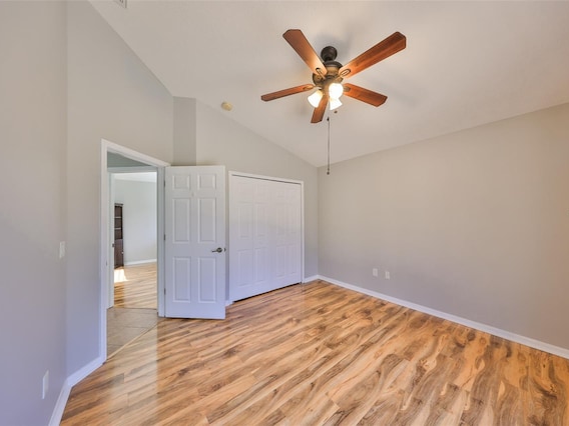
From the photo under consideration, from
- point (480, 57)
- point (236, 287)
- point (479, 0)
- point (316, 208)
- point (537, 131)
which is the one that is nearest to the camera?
point (479, 0)

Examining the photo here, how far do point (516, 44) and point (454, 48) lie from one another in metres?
0.41

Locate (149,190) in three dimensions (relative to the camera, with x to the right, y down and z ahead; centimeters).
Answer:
(-388, -65, 652)

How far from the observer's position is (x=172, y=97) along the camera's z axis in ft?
10.1

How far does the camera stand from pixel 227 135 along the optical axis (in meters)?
3.38

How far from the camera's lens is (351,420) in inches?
60.5

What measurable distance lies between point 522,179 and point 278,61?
283 cm

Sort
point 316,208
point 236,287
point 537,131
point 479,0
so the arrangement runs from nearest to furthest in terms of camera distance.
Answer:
point 479,0 < point 537,131 < point 236,287 < point 316,208

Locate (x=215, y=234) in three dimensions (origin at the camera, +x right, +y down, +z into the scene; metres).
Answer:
(-0.90, 0.28, 2.98)

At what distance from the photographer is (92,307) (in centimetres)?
207

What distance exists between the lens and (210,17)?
193 centimetres

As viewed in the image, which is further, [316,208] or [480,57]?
[316,208]

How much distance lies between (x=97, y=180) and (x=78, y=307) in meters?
1.12

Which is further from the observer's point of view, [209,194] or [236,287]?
[236,287]

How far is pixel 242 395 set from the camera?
5.69 feet

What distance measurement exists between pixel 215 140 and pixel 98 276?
2.14 metres

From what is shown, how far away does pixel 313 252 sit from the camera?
4574mm

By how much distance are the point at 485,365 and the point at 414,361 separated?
614 mm

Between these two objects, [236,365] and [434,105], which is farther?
[434,105]

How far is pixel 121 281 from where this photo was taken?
452 centimetres

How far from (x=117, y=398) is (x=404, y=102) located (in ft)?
12.4

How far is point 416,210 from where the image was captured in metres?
3.21

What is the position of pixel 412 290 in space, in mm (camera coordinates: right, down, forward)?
(1845, 1119, 3260)
